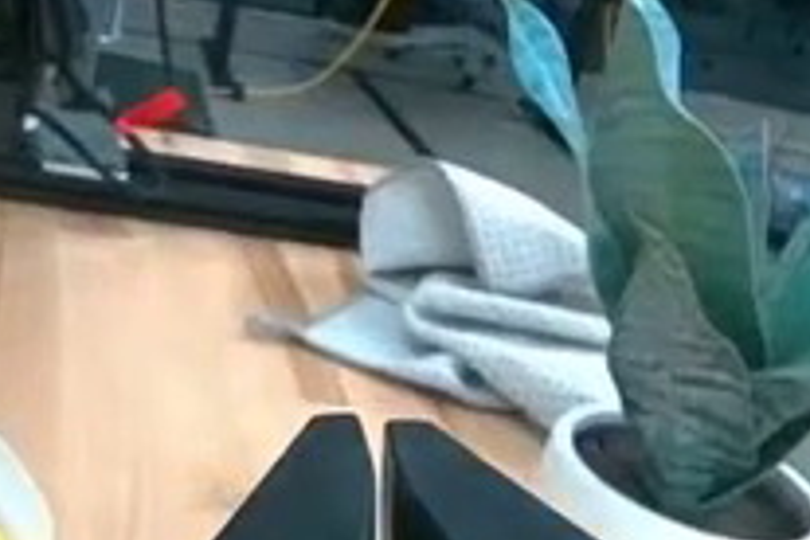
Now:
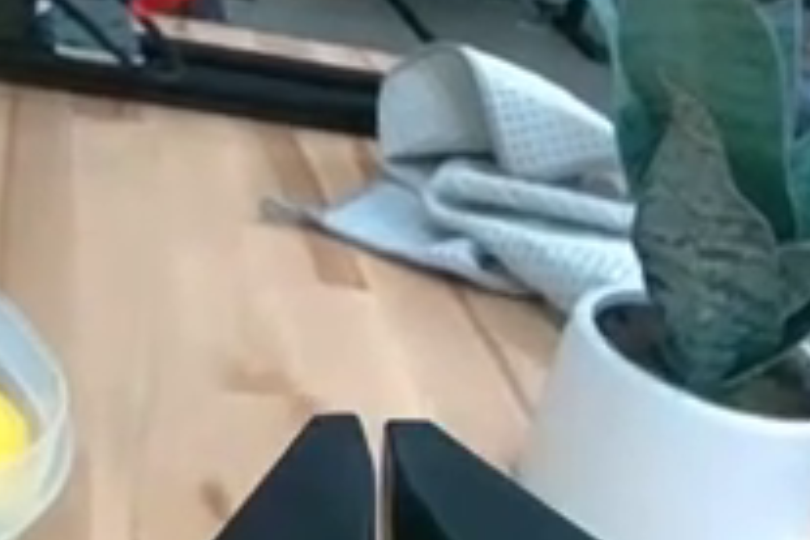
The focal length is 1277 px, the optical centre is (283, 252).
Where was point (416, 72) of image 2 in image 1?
[397, 188]
